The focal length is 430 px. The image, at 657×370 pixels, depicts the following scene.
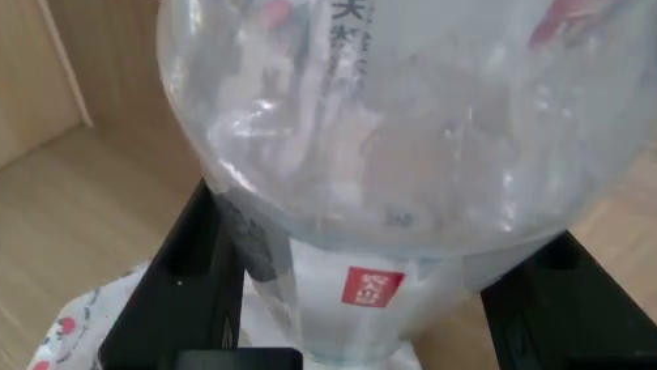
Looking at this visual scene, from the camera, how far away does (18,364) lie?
1.096 feet

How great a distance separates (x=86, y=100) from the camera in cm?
50.2

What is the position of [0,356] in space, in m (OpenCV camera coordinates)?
(-0.263, 0.137, 0.337)

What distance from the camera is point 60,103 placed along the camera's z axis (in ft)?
1.611

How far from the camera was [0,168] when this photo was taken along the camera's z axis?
46.6 centimetres

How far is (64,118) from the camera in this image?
504 millimetres

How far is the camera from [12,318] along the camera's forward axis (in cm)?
35.7

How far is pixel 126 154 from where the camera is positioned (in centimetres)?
50.7

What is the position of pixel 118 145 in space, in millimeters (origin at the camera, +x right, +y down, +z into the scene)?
(-260, -49, 516)

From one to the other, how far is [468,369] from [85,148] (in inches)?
18.79

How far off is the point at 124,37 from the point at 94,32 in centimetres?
4.2

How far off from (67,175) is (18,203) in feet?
0.177

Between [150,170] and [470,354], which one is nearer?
[470,354]

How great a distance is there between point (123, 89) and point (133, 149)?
89 mm

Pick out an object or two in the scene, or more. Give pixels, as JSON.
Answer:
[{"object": "bottle", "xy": [421, 114]}]

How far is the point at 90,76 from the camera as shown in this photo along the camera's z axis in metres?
0.493
